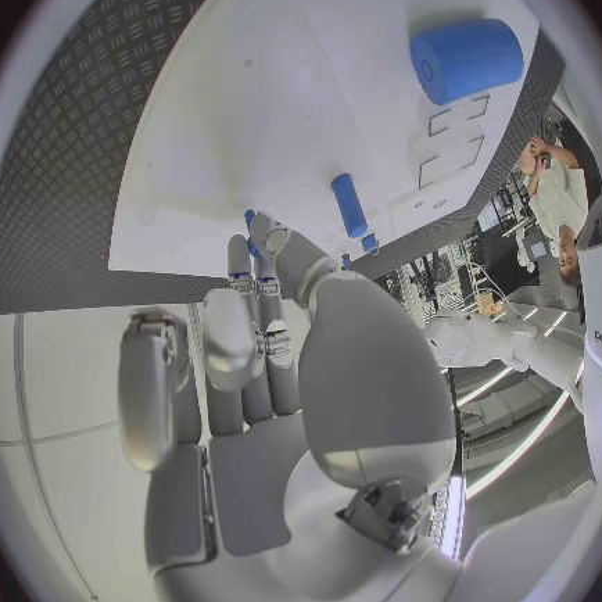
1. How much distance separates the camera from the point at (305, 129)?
Approx. 97 millimeters
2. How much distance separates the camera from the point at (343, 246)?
Approx. 294 millimeters
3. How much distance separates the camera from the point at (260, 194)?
Approx. 140 millimeters
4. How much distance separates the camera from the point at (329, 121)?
Approx. 94 millimeters
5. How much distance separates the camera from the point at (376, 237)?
Approx. 289 millimeters
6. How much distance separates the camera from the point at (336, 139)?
Approx. 107 millimeters
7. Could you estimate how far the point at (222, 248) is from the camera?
Approx. 197 millimeters
